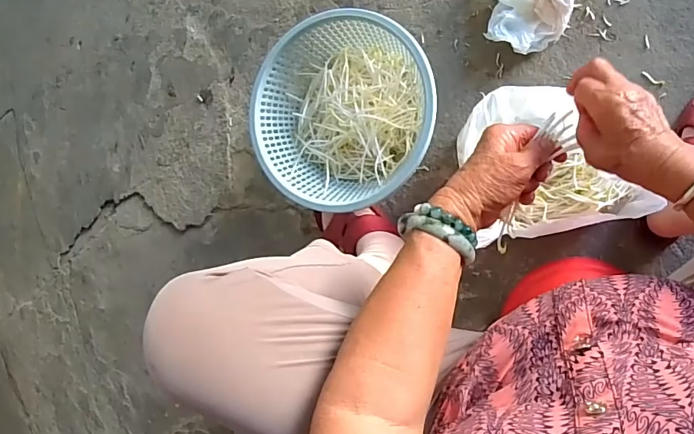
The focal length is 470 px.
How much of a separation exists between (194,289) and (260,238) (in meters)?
0.48

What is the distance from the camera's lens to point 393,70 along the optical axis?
69.4 cm

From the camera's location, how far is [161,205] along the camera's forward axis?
98.1 centimetres

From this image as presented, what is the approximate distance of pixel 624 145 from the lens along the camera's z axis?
325 mm

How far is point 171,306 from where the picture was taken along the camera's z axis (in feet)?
1.28

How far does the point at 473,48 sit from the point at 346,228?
337 mm

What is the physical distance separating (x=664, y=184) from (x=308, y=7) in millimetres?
678

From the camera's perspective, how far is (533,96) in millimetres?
567

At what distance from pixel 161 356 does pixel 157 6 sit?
0.89m

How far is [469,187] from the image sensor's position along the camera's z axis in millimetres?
388

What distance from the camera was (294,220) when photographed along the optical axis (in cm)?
84.2

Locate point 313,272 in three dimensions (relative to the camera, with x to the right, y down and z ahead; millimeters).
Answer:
(-35, 57, 485)

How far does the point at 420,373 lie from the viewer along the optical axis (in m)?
0.35

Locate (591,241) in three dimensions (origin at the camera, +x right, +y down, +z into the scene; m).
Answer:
(0.350, 0.036, 0.617)

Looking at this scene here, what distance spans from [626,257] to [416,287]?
434 mm

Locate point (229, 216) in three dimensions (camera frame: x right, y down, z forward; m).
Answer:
(-0.232, -0.002, 0.903)

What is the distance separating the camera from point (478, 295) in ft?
2.34
